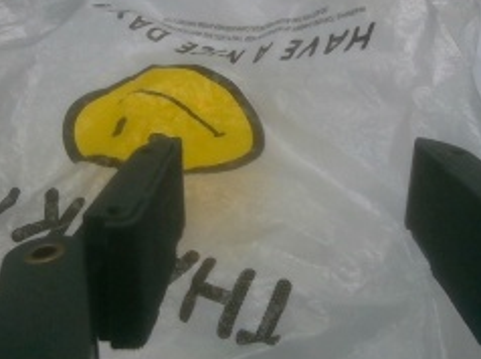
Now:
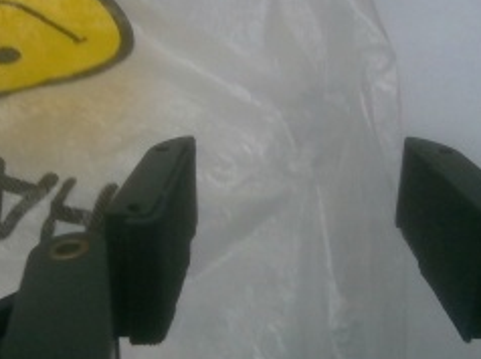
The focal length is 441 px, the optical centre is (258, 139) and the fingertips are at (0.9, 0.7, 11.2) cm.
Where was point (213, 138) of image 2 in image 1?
[338, 239]
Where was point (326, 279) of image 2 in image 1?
out of view
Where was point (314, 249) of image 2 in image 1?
out of view
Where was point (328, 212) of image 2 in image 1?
[443, 327]
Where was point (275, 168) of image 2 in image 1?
[394, 276]
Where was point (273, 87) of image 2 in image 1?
[393, 200]
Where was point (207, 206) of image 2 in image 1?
[336, 305]
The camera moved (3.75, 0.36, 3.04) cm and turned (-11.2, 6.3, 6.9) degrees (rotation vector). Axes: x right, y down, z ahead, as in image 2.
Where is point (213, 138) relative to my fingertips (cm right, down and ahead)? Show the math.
Match in image 1: (338, 239)
Lens distortion: small
With the camera's turn undone = (338, 239) rotated by (11.2, -6.3, -6.9) degrees = (293, 143)
Parallax in x = 293 − 213 = 80 px
Pixels from centre = 293 − 258 = 35 px
Depth = (focal length × move right − pixels from centre × move ahead) / parallax = (441 × 3.75 − 35 × 3.04) / 80 = (1653.75 − 106.4) / 80 = 1547.35 / 80 = 19.3 cm
Right of the camera = (x − centre x) × depth / focal length = (213 − 258) × 19.3 / 441 = -2.0 cm
Down from the camera = (y − centre y) × depth / focal length = (138 − 139) × 19.3 / 441 = 0.0 cm
Offset = (right, down, depth) − fingertips = (-2.0, 0.0, 19.3) − (0.9, 0.7, 11.2) = (-2.9, -0.7, 8.1) cm
Would closing now pinch that exact spot? no
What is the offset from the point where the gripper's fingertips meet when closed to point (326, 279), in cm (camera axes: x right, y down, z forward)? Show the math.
Match in image 1: out of view, so can't triangulate
Depth by eye ≈ 15.7 cm
Right of the camera = (x − centre x) × depth / focal length = (326 − 258) × 15.7 / 441 = 2.4 cm
Down from the camera = (y − centre y) × depth / focal length = (279 − 139) × 15.7 / 441 = 5.0 cm
Offset = (right, down, depth) − fingertips = (2.4, 5.0, 15.7) − (0.9, 0.7, 11.2) = (1.5, 4.3, 4.5) cm
Would closing now pinch that exact spot? no
